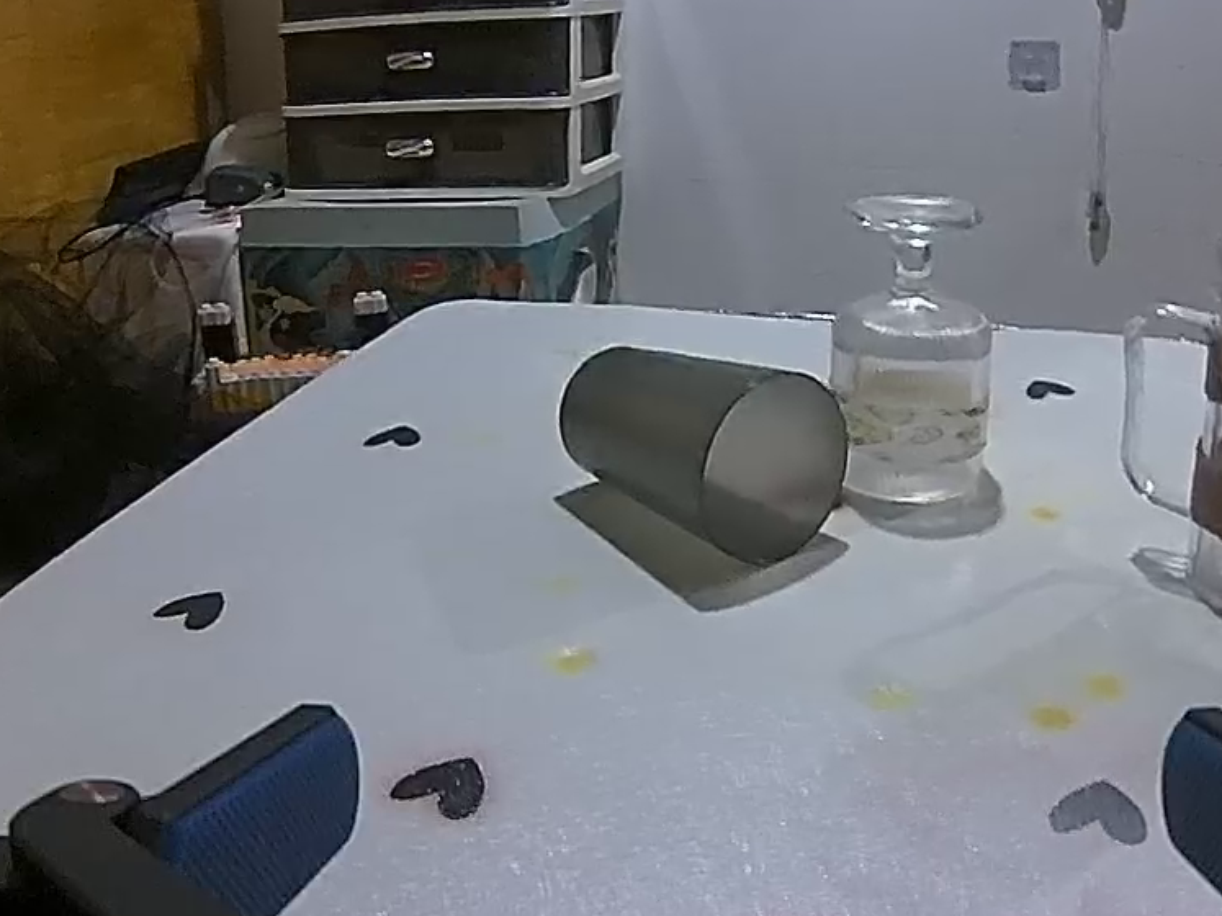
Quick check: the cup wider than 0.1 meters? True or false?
False.

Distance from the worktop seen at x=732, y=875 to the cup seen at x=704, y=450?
0.174 meters.

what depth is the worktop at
0.308 meters.

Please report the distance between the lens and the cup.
0.441 meters.

